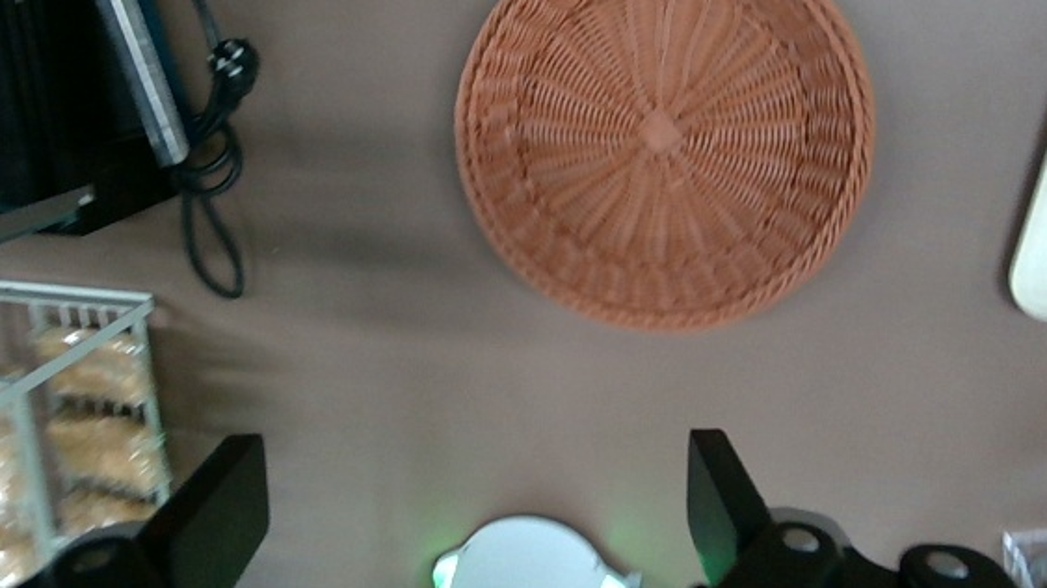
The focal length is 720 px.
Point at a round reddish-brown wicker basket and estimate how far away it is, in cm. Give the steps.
Location: (664, 105)
Opposite edges: (456, 125), (873, 125)
Size in the image = 873 - 456 = 417 px
Physical size: about 29.0 cm
Distance from the camera = focal length * physical size / size in the image = 720 * 29.0 / 417 = 50.1 cm
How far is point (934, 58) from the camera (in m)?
0.52
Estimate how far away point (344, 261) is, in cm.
63.0
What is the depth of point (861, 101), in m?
0.48
